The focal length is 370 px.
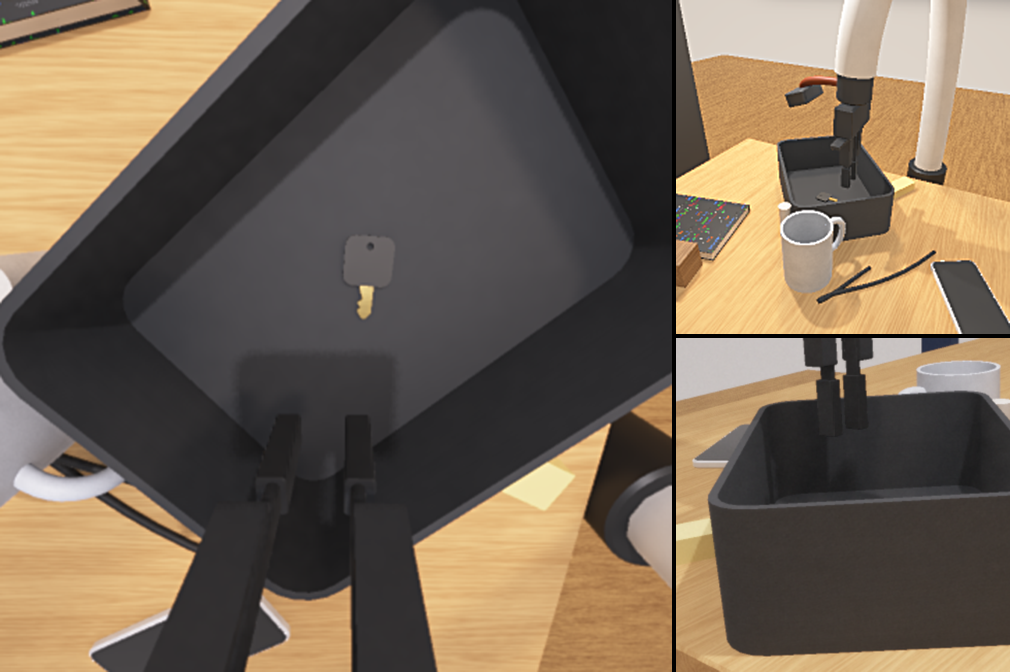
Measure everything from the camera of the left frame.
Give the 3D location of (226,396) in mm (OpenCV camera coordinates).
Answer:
(-68, 37, 226)

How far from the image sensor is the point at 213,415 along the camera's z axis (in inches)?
8.58

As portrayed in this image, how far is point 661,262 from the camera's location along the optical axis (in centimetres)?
18.5

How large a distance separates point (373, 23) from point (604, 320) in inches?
6.76

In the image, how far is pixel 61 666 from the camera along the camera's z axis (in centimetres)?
30.2

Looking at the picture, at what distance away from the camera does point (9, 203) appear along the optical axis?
195 mm

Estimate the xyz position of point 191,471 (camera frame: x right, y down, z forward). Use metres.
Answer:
(-0.069, 0.065, 0.174)

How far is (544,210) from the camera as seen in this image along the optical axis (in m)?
0.197

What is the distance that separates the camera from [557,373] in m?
0.179

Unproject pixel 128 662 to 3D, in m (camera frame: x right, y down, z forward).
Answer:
(-0.168, 0.265, 0.290)

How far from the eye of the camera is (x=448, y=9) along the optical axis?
0.563ft

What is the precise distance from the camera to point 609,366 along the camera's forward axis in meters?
0.161

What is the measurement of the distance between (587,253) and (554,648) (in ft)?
7.301

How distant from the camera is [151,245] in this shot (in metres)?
0.183

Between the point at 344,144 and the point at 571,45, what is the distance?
103 mm

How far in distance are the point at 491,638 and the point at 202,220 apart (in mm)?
390

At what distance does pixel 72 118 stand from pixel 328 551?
9.81 inches
